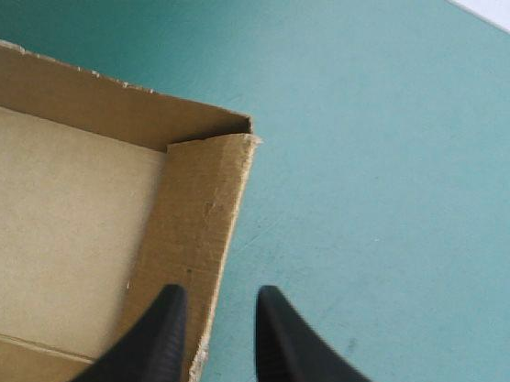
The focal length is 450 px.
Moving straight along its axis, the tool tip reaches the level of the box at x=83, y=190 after 23.5 cm.
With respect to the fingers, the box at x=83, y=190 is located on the left.
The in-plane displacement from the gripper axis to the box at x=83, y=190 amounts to 10.7 cm to the left and 4.7 cm down.
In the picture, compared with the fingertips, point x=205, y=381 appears lower.
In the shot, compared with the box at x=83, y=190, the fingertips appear lower.
